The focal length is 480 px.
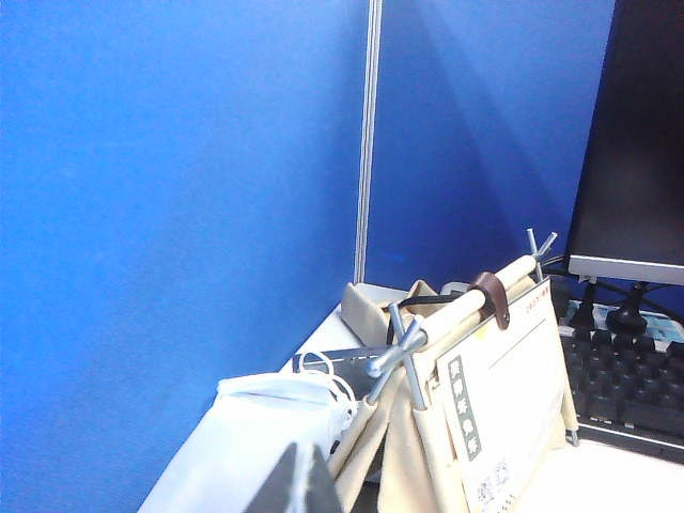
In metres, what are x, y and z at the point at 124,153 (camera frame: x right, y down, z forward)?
(-0.115, -0.053, 0.247)

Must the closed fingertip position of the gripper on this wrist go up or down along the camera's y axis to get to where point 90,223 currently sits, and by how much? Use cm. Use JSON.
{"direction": "up", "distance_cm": 5.4}

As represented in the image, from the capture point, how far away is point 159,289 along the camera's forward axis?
11.39 inches

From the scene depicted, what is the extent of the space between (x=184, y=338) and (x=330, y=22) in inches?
13.12

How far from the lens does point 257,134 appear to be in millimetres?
371

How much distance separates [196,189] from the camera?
309 millimetres

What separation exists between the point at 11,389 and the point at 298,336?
0.324 metres

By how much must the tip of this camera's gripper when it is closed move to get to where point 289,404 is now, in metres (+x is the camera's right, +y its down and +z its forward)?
(-0.036, 0.070, 0.262)

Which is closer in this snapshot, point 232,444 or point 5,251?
point 5,251

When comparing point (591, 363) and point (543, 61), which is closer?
point (591, 363)

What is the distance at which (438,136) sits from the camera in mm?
597

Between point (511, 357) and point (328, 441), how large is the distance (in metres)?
0.136

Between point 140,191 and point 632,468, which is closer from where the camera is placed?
point 140,191

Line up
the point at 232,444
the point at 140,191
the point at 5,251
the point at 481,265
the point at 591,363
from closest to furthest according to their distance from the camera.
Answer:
1. the point at 5,251
2. the point at 140,191
3. the point at 232,444
4. the point at 591,363
5. the point at 481,265

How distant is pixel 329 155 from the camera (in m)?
0.525

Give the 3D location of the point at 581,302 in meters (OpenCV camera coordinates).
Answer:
(0.253, 0.049, 0.534)

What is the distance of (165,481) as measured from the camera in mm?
294

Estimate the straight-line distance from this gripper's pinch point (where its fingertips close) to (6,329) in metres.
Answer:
0.169

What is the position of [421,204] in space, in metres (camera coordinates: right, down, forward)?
(0.092, -0.070, 0.632)

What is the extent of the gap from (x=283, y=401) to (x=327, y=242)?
9.42 inches

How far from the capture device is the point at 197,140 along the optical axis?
0.303 metres

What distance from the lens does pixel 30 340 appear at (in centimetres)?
21.1

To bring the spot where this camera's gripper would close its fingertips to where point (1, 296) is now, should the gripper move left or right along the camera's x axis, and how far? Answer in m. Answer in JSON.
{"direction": "left", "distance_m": 0.131}

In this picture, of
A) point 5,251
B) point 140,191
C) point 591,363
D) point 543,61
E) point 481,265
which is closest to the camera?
point 5,251

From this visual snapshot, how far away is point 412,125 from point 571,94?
180 millimetres

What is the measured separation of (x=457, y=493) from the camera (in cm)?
26.0

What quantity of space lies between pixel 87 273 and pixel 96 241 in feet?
0.053
